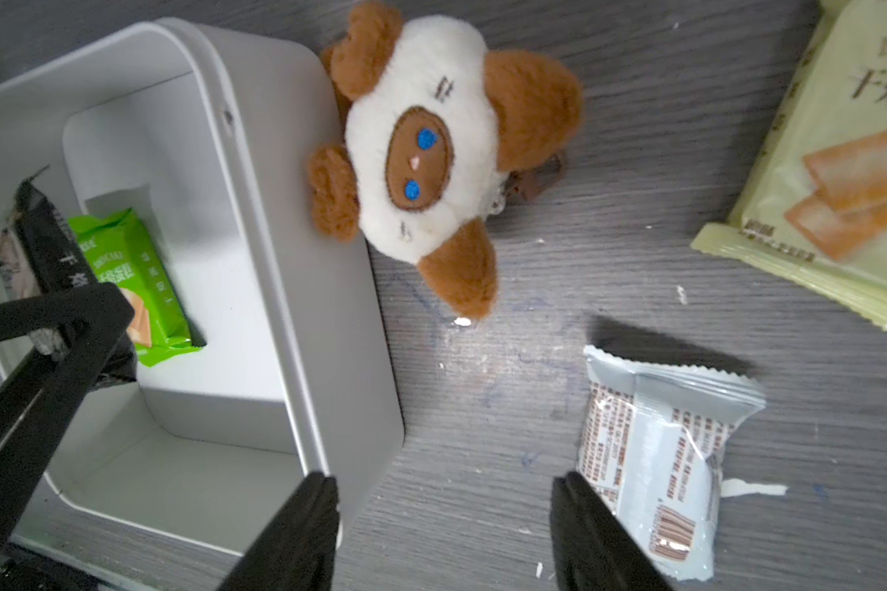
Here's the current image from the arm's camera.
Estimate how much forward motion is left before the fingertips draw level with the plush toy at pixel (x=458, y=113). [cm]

6.1 centimeters

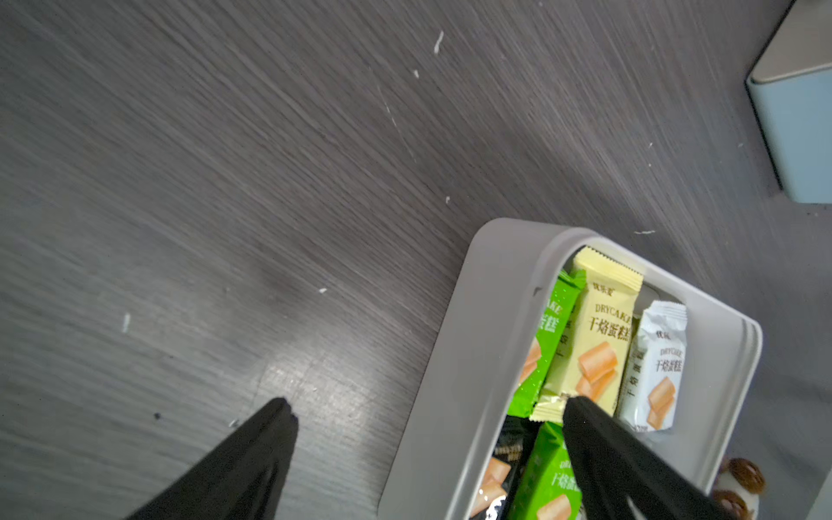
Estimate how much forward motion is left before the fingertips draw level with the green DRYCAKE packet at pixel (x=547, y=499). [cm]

2.0 centimeters

